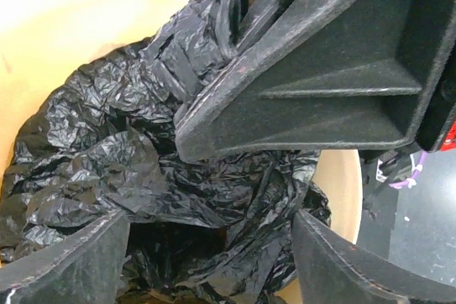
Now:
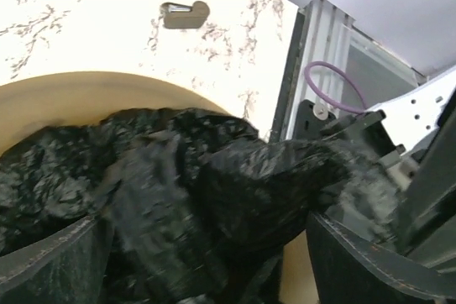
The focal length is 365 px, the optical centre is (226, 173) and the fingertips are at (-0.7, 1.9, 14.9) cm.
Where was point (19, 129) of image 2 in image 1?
[102, 45]
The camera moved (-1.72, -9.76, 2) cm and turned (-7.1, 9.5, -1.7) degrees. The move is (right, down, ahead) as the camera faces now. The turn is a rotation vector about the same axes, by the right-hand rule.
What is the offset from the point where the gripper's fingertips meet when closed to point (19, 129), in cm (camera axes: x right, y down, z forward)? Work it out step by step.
Match in image 1: (102, 45)
Lens distortion: small
Corrected for the turn = (102, 45) rotated by (7.1, -9.5, 1.7) degrees = (25, -26)
Parallax in y = -26 - 129 = -155 px
Pixels from centre = -26 - 173 = -199 px
Depth = (focal length * move down - pixels from centre * move ahead) / parallax = (365 * (-9.76) - (-199) * 2) / (-155) = (-3562.4 - (-398)) / (-155) = -3164.4 / (-155) = 20.4 cm
Right of the camera = (x - centre x) * depth / focal length = (19 - 226) * 20.4 / 365 = -11.6 cm
Down from the camera = (y - centre y) * depth / focal length = (129 - 173) * 20.4 / 365 = -2.5 cm
Offset = (right, down, depth) - fingertips = (-11.6, -2.5, 20.4) - (-0.7, 1.9, 14.9) = (-10.9, -4.4, 5.5) cm
Would closing now pinch that exact spot? no
